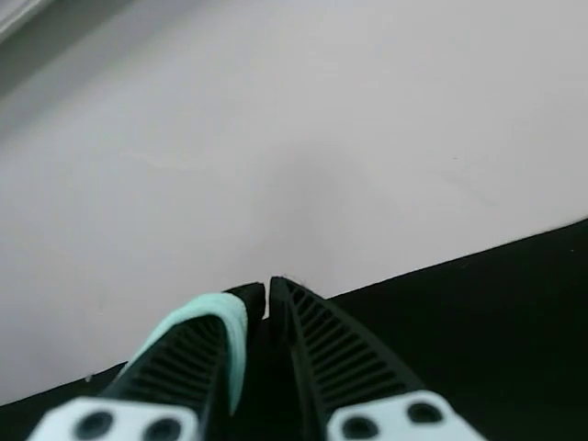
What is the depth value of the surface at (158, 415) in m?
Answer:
~0.073 meters
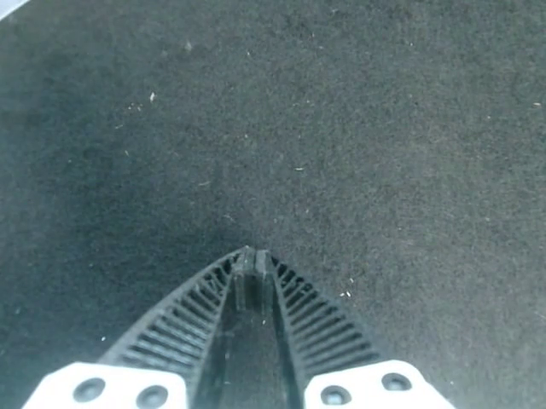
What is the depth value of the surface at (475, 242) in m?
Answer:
~0.148 meters
